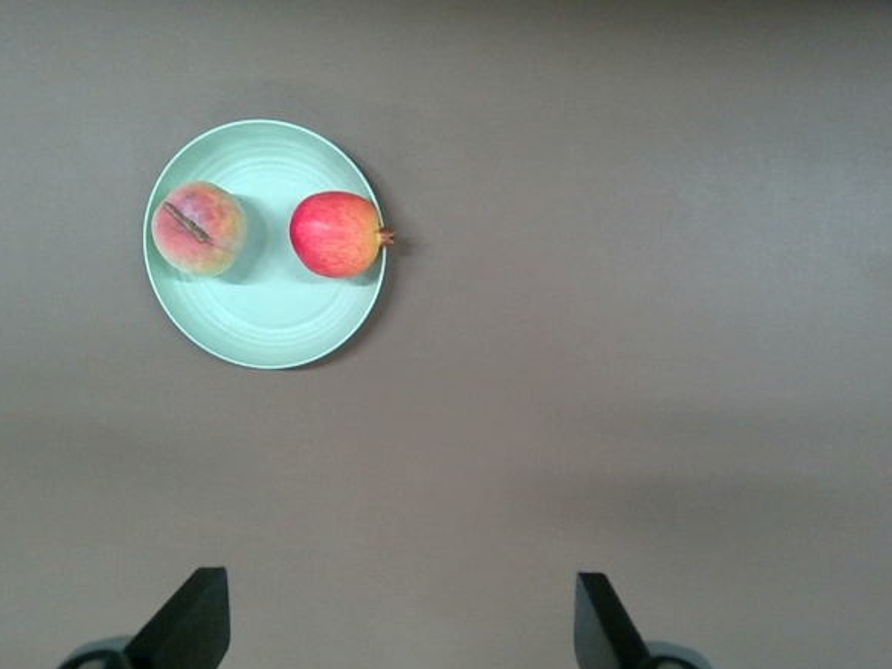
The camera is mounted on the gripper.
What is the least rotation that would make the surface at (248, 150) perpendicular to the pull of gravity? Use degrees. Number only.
21
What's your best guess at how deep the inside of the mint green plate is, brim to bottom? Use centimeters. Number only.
2.0
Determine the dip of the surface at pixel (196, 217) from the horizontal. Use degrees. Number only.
16
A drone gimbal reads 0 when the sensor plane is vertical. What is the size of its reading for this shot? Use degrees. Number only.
84
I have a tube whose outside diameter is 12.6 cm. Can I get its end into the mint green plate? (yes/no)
yes
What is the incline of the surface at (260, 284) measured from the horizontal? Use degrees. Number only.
1
